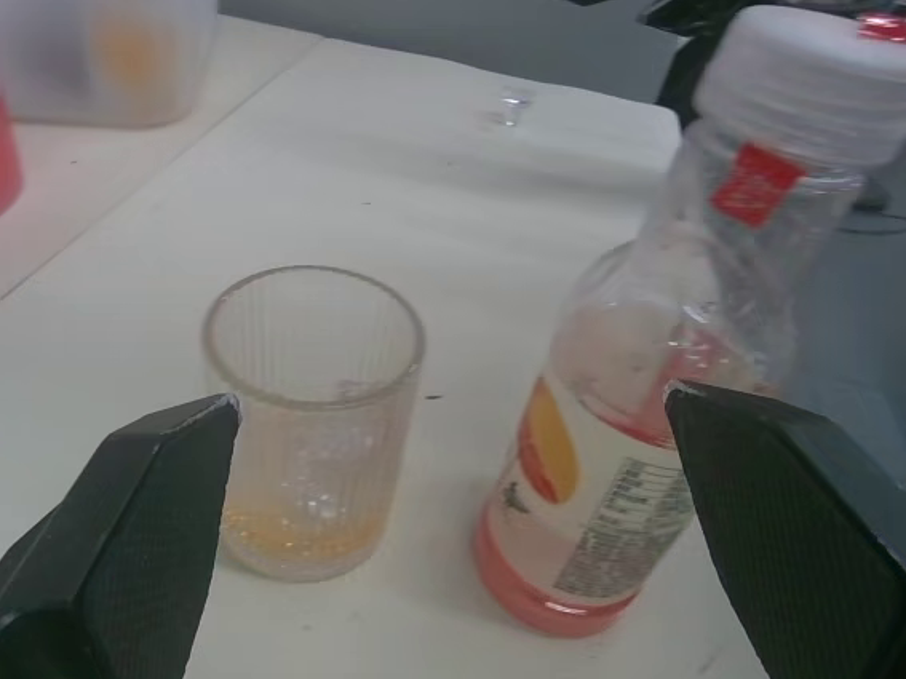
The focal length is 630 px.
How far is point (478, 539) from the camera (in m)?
0.240
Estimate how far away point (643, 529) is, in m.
0.189
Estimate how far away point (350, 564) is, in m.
0.233
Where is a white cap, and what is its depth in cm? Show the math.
Position in the image: (806, 88)
Edge pixels: (789, 152), (832, 17)
Apparent span = √((832 - 789)² + (152 - 17)²) = 142 px
Actual span ≈ 2.9 cm
Depth = focal length · actual span / apparent span = 630 · 2.9 / 142 = 12.9 cm
